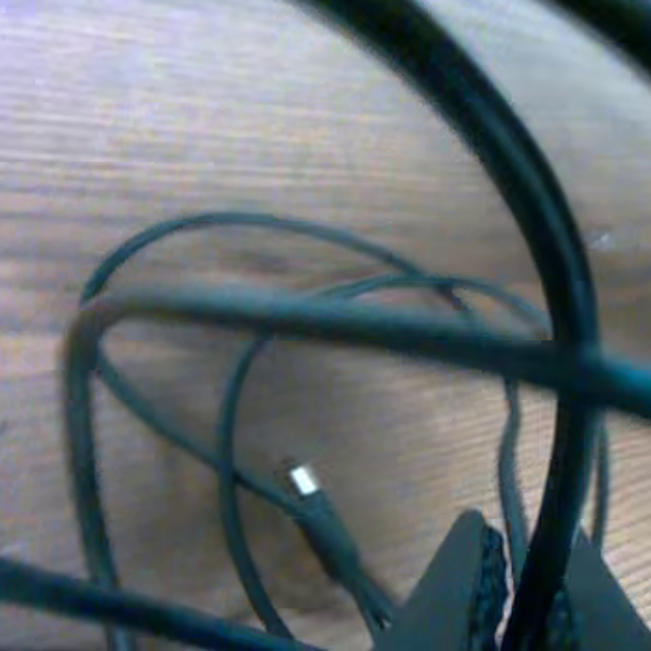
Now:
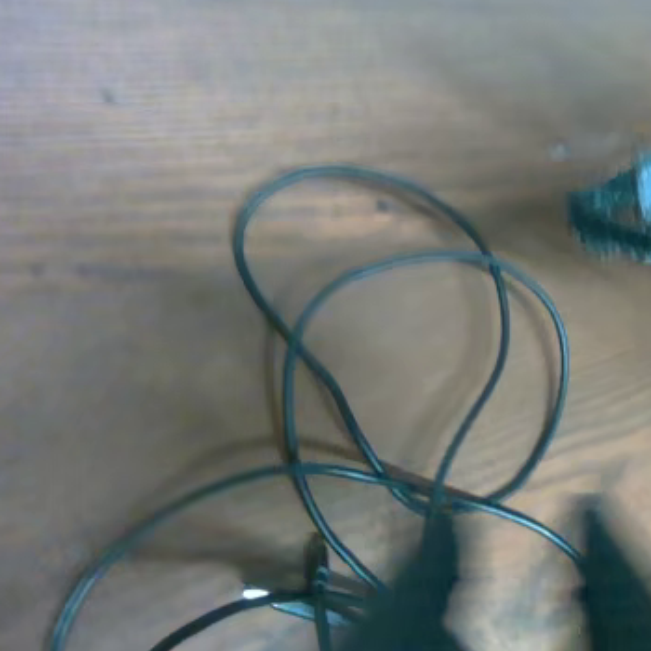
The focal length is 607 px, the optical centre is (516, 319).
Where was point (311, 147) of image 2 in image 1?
[267, 195]
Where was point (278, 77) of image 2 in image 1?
[240, 95]
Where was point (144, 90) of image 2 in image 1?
[28, 83]
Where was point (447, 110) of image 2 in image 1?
[468, 168]
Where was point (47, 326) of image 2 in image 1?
out of view
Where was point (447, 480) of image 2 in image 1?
out of view
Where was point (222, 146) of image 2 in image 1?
[129, 177]
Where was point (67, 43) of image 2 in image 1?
out of view
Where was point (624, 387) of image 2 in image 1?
out of view
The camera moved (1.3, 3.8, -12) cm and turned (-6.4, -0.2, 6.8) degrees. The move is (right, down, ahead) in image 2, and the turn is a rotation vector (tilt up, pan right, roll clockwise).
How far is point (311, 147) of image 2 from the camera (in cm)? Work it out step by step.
Same point in image 1: (267, 195)
Lens distortion: small
With the camera's turn undone = (267, 195) rotated by (6.4, 0.2, -6.8) degrees = (245, 154)
Shift in x = 245 - 311 = -66 px
Pixels from centre = 245 - 516 = -271 px
Depth = (focal length * move right - pixels from centre * move ahead) / shift = (607 * 1.3 - (-271) * (-12)) / (-66) = (789.1 - 3252) / (-66) = -2462.9 / (-66) = 37.3 cm
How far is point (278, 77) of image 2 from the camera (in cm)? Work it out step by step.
Same point in image 1: (240, 95)
Lens distortion: small
With the camera's turn undone = (240, 95) rotated by (6.4, 0.2, -6.8) degrees = (200, 52)
Shift in x = 200 - 278 = -78 px
Pixels from centre = 200 - 516 = -316 px
Depth = (focal length * move right - pixels from centre * move ahead) / shift = (607 * 1.3 - (-316) * (-12)) / (-78) = (789.1 - 3792) / (-78) = -3002.9 / (-78) = 38.5 cm
